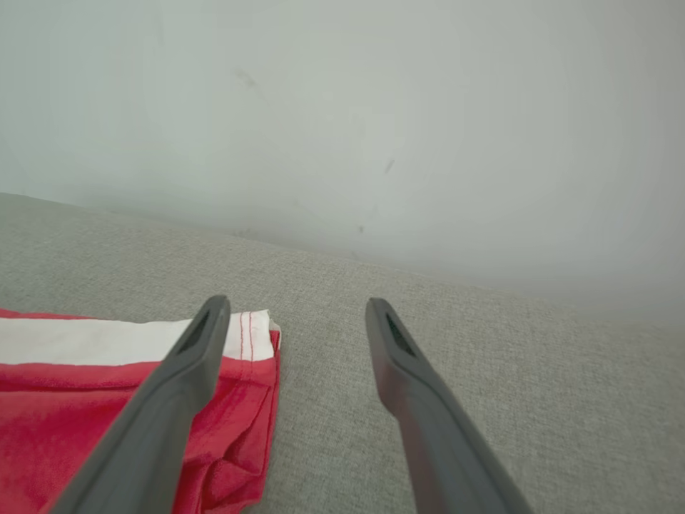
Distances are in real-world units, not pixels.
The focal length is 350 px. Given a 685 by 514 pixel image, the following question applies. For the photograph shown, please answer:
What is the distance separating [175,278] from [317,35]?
0.25m

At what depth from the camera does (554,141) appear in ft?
1.05

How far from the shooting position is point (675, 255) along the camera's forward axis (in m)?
0.35

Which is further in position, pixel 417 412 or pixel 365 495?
pixel 365 495

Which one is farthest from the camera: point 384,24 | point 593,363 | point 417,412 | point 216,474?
point 384,24

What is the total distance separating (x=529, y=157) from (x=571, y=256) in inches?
4.76

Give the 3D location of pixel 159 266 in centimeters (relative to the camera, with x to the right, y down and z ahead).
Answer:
(-14.6, 0.8, 26.7)

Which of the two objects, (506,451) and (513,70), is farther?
(513,70)

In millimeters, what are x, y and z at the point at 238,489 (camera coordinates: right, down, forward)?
(-46, 103, 150)

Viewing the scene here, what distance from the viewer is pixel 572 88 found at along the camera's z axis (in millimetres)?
291

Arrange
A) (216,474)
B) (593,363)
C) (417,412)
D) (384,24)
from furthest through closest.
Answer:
(384,24)
(593,363)
(216,474)
(417,412)

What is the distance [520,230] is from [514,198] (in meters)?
0.04

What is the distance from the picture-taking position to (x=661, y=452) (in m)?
0.18

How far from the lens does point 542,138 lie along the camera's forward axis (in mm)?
322

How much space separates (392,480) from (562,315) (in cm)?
16.2

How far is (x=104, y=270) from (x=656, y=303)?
52.3 centimetres

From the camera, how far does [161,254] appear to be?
0.916 feet

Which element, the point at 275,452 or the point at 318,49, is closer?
the point at 275,452

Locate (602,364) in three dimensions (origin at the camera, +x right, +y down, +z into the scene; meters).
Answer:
(0.150, 0.062, 0.218)

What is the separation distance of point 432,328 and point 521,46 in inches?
8.99

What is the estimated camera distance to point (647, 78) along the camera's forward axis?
0.27 meters

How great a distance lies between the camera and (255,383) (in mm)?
183

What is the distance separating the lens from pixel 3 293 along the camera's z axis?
23.9 cm
